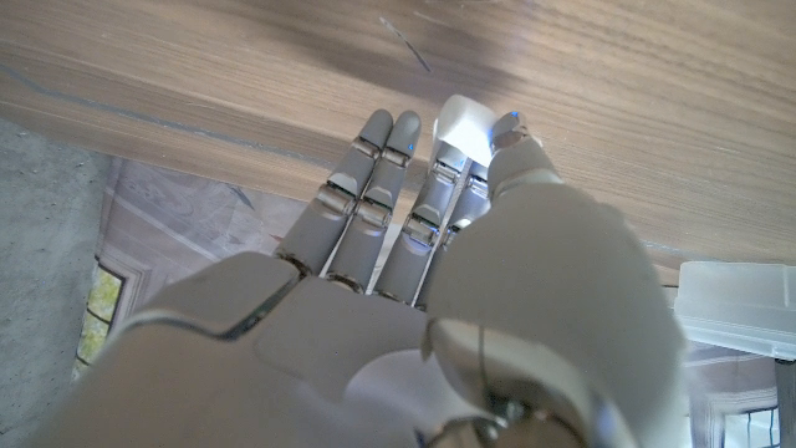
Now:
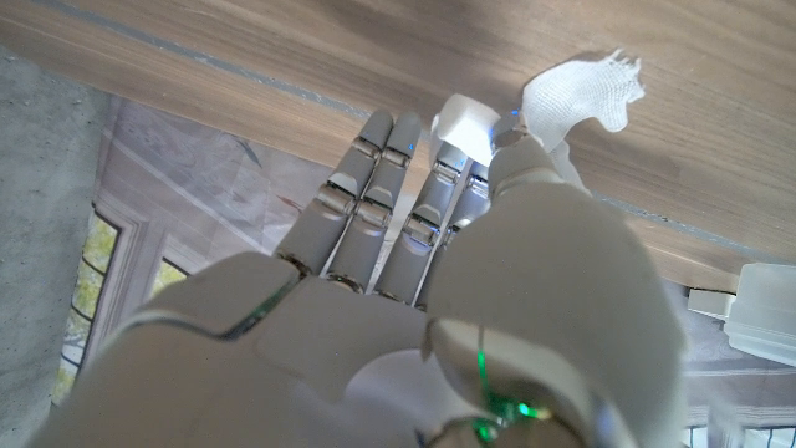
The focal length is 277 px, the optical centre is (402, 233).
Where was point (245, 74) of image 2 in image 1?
[238, 141]
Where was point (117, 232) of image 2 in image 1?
[121, 281]
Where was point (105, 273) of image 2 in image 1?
[110, 322]
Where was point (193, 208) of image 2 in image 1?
[192, 253]
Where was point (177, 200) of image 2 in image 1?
[176, 247]
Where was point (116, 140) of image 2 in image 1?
[118, 196]
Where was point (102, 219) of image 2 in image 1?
[106, 271]
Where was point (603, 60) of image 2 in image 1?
hidden
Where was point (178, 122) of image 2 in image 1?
[176, 176]
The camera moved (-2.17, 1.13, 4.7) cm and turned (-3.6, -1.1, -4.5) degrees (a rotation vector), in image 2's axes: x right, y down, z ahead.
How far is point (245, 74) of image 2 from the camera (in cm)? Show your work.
Same point in image 1: (238, 141)
Lens distortion: small, but non-square pixels can throw off triangulation
Estimated depth ~ 27.1 cm
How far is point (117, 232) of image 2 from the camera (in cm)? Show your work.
Same point in image 1: (121, 281)
Lens distortion: small
Corrected for the turn = (121, 281) rotated by (3.6, 1.1, 4.5) degrees = (131, 241)
Parallax in x = 131 - 117 = 14 px
Pixels from centre = 131 - 402 = -271 px
Depth = (focal length * move right - pixels from centre * move ahead) / parallax = (277 * (-2.17) - (-271) * 4.7) / 14 = (-601.09 - (-1273.7)) / 14 = 672.61 / 14 = 48.0 cm
